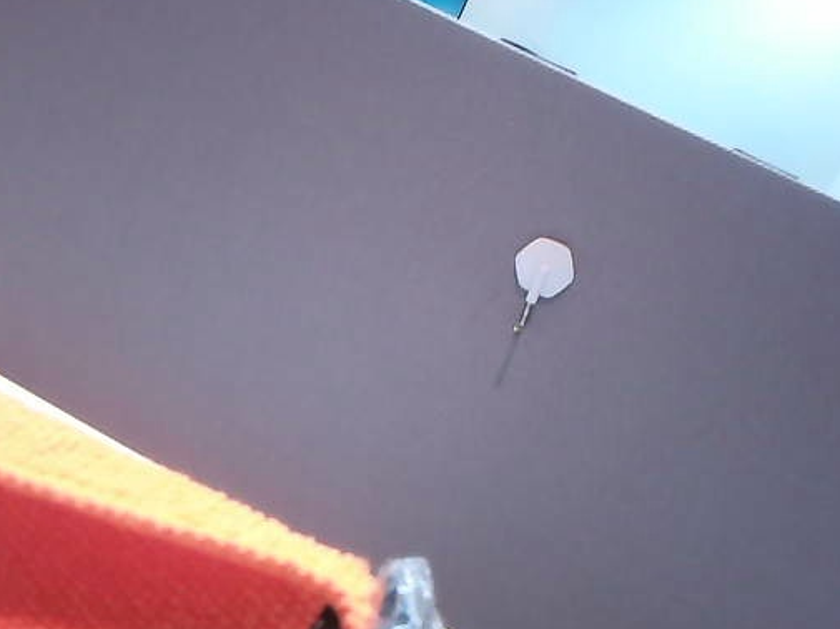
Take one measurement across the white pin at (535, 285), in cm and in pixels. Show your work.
Actual size ≈ 2.4 cm
Edges: (519, 285), (565, 286)
Size in pixels = sqrt((565 - 519)^2 + (286 - 285)^2) = 46 px
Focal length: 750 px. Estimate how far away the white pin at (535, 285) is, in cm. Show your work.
Distance = focal length * actual size / size in pixels = 750 * 2.4 / 46 = 39.1 cm
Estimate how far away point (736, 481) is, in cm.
39.9
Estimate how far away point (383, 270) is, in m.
0.42
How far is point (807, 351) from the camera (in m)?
0.38
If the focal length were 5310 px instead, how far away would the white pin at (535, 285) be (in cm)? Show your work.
Distance = focal length * actual size / size in pixels = 5310 * 2.4 / 46 = 277.0 cm
